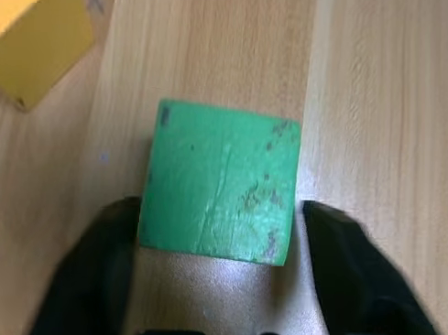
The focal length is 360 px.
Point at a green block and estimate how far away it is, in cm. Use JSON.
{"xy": [219, 198], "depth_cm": 9.1}
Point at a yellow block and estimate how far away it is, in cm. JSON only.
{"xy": [24, 26], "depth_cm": 10.2}
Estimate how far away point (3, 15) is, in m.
0.097
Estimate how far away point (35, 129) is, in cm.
13.1
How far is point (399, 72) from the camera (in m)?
0.143
